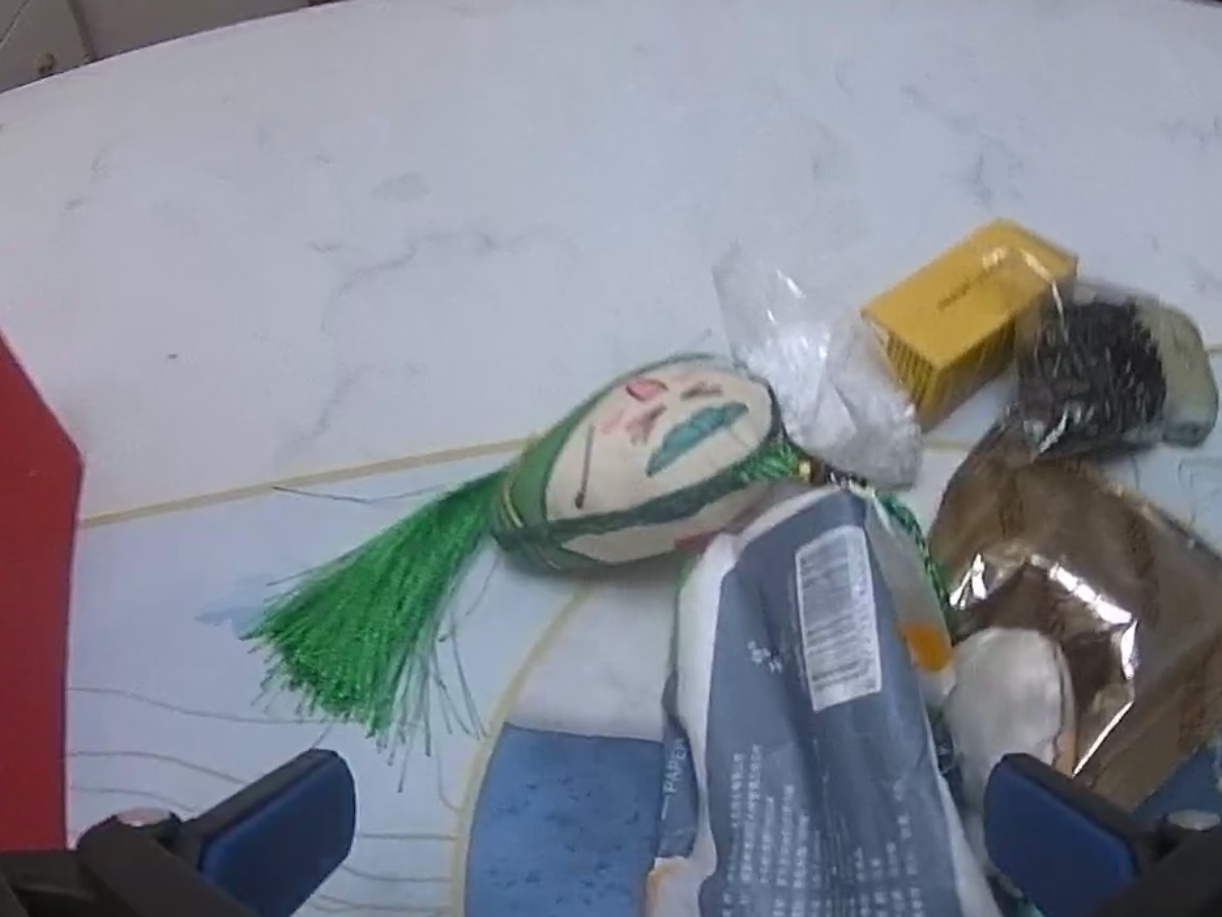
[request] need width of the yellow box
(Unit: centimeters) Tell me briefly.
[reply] Around 3.6 centimeters across.
